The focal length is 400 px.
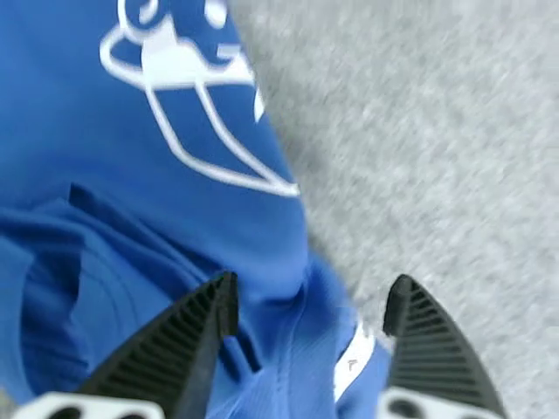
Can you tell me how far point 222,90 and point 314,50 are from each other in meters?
0.057

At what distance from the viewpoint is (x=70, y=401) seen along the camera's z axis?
0.237ft

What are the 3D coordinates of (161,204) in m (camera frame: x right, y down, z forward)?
(-0.046, 0.000, 0.162)

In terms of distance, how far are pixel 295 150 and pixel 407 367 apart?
0.122 metres

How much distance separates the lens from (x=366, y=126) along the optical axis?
0.198 metres

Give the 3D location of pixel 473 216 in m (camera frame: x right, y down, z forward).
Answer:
(0.106, 0.006, 0.210)

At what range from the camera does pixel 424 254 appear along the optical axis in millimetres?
201

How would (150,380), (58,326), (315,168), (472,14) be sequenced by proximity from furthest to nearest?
(472,14) > (315,168) > (58,326) > (150,380)

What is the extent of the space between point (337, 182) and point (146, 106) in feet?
0.307

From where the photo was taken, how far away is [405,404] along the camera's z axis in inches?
2.89

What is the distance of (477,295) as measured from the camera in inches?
8.15

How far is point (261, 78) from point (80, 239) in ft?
0.353

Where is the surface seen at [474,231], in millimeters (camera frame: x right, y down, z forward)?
(106, 14, 210)

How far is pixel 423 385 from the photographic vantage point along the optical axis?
0.081 meters

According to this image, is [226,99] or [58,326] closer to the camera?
[58,326]

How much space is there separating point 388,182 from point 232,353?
111 mm

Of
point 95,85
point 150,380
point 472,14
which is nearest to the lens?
point 150,380

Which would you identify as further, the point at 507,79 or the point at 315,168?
the point at 507,79

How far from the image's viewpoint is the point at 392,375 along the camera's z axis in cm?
8.4

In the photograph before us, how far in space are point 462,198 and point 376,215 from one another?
0.051m

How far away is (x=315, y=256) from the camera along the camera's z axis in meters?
0.170

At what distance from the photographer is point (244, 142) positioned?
0.546 feet

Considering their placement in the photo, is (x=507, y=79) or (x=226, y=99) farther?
(x=507, y=79)
